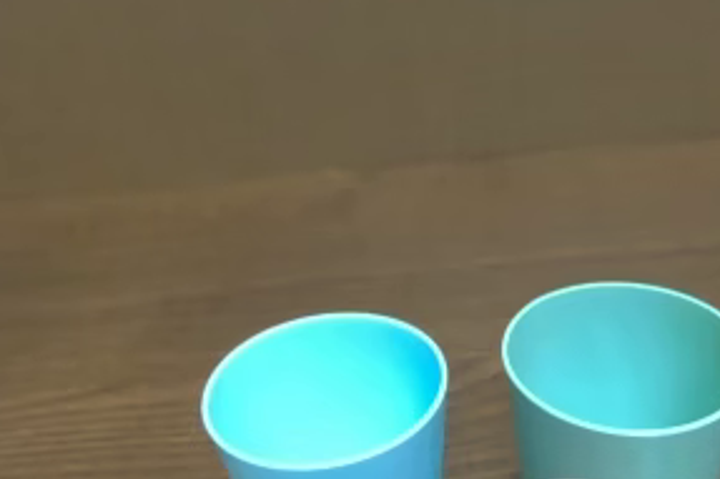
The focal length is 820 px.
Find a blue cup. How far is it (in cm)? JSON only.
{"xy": [324, 392], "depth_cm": 29.0}
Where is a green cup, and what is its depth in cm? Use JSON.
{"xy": [630, 364], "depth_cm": 29.4}
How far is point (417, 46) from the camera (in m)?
0.552
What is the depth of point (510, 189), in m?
0.547
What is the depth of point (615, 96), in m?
0.572
